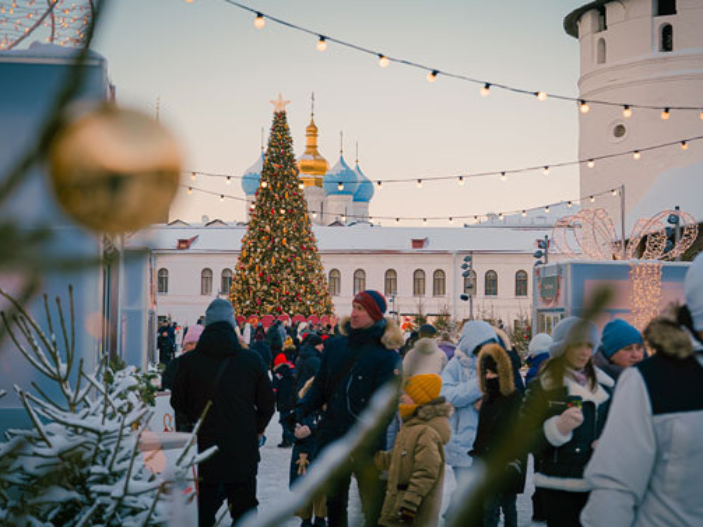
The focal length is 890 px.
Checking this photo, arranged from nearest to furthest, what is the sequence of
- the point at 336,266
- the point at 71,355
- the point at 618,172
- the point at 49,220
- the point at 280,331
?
the point at 49,220, the point at 71,355, the point at 280,331, the point at 618,172, the point at 336,266

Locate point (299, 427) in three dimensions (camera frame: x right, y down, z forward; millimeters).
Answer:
(-342, 1082, 5864)

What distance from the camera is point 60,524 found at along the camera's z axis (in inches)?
88.7

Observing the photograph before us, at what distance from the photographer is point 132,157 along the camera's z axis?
0.64 m

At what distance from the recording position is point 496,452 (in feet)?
2.30

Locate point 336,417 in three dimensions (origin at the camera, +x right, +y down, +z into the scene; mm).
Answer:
(-89, 893, 5149)

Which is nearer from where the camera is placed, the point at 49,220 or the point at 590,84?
the point at 49,220

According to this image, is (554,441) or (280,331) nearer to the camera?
(554,441)

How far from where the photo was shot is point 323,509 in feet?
19.1

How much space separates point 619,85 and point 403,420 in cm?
3660

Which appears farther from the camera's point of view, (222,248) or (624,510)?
(222,248)

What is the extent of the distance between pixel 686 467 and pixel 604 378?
7.57 feet

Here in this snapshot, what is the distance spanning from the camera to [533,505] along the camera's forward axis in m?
7.52

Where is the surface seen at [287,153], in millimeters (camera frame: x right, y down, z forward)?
(-2499, -4291, 34444)

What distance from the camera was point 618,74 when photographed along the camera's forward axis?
38848mm

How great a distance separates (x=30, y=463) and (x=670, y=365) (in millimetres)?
1692

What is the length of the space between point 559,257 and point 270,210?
23.6 m

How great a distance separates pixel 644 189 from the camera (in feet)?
125

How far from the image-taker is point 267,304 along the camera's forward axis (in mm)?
33289

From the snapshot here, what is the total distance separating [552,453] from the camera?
4.18 meters

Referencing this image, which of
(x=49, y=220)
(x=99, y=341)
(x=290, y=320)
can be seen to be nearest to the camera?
(x=49, y=220)

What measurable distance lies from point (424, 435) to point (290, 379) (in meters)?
6.52

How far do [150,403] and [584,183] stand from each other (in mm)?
36623
